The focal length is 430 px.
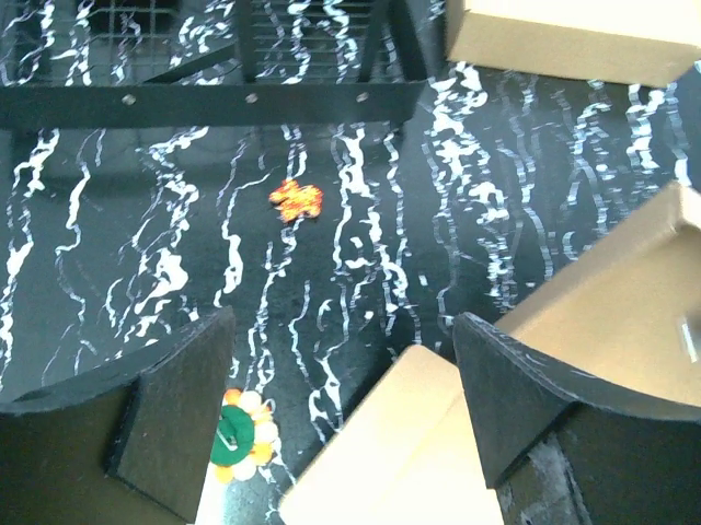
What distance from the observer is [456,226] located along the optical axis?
406mm

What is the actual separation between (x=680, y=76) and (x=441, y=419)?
496mm

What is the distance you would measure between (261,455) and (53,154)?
1.067ft

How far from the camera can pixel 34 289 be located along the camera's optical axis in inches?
13.66

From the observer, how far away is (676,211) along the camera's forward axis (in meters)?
0.222

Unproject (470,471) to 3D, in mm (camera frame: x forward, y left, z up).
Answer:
(334, -93, -162)

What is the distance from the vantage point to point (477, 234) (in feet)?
1.331

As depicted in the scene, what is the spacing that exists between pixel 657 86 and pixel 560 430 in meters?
0.563

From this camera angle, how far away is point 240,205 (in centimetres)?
38.9

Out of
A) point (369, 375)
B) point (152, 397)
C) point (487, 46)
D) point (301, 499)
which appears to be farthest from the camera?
point (487, 46)

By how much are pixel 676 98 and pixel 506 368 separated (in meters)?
0.554

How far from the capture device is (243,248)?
14.83 inches

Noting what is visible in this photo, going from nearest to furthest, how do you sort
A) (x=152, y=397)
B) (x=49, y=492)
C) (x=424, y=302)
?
(x=49, y=492), (x=152, y=397), (x=424, y=302)

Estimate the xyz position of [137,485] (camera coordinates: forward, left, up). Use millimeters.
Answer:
(85, 43, -44)

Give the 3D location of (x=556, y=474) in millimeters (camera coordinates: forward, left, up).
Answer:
(82, -40, -40)

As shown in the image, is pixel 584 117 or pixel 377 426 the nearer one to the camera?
pixel 377 426

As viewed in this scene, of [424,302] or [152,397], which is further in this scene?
[424,302]

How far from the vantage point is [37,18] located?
429 millimetres

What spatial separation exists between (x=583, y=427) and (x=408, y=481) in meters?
0.289

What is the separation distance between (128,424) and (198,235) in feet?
1.032

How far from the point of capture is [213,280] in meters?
0.365

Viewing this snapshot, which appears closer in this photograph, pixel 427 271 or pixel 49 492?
pixel 49 492

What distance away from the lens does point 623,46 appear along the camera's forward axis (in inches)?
17.16
